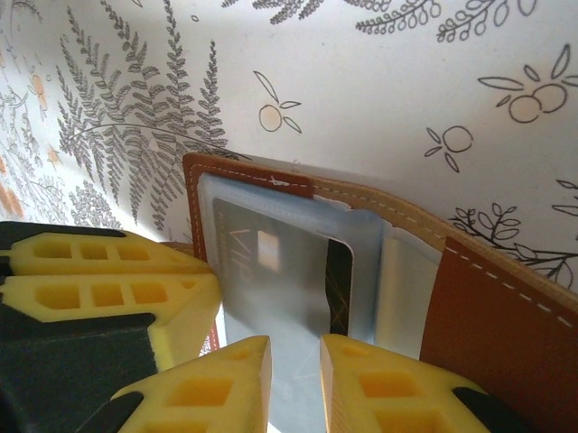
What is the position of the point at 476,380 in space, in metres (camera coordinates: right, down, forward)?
(0.036, 0.032, 0.069)

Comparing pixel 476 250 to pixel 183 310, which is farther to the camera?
pixel 183 310

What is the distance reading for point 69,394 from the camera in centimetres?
8.7

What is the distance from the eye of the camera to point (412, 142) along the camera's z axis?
80 mm

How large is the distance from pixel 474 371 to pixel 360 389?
0.024 m

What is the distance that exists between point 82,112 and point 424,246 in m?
0.180

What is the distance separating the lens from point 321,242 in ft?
0.286

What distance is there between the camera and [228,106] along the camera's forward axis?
11.2 centimetres

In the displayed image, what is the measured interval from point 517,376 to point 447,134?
4.8cm

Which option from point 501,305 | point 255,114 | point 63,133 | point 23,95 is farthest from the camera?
point 23,95

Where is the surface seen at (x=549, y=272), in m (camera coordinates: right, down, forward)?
(0.052, 0.012, 0.071)

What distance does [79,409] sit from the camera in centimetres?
9.1

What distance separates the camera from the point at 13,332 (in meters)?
0.077

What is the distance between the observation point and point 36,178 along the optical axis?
0.879 feet

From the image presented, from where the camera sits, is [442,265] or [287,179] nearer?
[442,265]

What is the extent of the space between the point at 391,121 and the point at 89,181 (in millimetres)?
187

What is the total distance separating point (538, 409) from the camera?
6.2 cm

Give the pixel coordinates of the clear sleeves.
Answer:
[271, 271]
